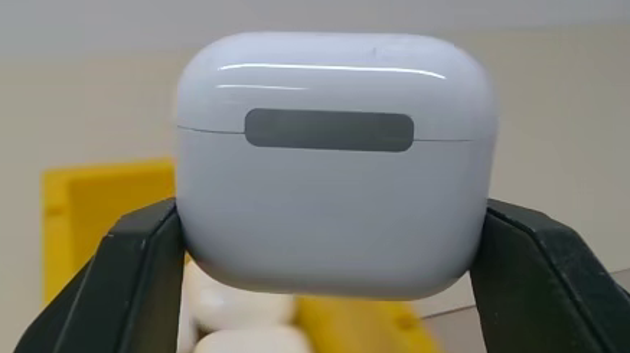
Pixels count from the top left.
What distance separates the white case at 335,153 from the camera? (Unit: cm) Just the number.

8.3

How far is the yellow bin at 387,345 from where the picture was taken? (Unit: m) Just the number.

0.194

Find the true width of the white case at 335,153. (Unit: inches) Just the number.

1.9

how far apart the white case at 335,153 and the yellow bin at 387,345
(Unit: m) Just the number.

0.129

